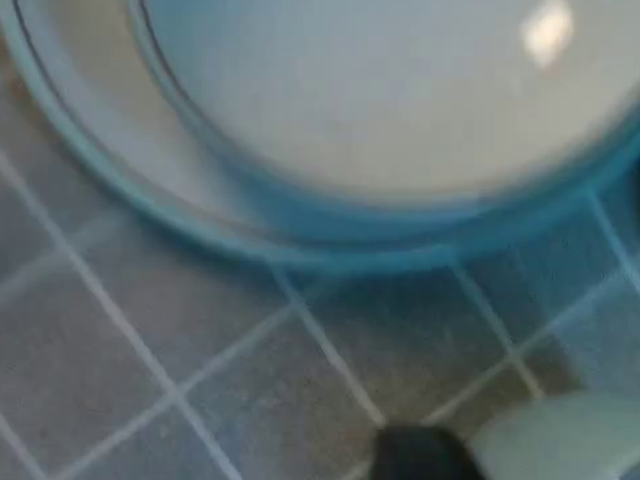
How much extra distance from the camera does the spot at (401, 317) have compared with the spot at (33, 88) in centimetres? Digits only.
5.4
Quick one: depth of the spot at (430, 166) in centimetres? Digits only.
26.5
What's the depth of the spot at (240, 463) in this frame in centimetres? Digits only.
31.0
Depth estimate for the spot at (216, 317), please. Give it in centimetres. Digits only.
30.0
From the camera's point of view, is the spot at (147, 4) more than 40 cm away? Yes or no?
No.
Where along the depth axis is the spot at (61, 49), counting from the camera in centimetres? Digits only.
26.3
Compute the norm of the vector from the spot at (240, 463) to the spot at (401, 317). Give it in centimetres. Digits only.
5.5
